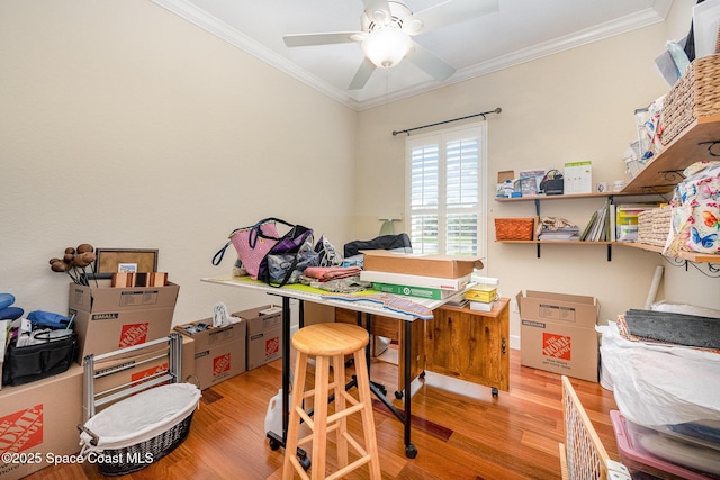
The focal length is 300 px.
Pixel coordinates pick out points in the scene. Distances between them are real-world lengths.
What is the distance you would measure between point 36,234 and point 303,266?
1.59 meters

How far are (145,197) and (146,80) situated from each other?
85 cm

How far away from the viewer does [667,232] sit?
114 cm

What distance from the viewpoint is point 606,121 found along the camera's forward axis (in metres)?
2.52

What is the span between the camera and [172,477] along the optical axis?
4.58ft

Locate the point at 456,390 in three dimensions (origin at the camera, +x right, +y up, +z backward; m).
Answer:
(0.70, -1.10, -2.15)

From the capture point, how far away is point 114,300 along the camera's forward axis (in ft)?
5.47

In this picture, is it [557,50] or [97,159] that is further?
[557,50]

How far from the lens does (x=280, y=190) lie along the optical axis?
313 cm

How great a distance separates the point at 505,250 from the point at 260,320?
8.08 feet

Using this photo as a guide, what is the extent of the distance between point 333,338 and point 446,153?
2752mm

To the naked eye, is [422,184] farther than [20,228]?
Yes

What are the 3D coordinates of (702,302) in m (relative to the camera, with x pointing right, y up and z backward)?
(1.90, -0.35, -1.64)

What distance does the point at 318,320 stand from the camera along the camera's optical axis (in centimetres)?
253

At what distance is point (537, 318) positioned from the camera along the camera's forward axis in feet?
8.05

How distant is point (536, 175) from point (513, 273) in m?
0.97

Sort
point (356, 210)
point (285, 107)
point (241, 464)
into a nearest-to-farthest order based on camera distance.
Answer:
point (241, 464) < point (285, 107) < point (356, 210)

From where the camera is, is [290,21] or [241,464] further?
[290,21]

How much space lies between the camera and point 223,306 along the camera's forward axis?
7.70ft

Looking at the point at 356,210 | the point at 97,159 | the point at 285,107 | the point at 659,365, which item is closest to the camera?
the point at 659,365

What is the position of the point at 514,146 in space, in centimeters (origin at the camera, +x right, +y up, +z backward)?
(154, 93, -295)

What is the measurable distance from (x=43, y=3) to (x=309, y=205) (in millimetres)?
2366

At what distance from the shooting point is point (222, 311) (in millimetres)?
2324
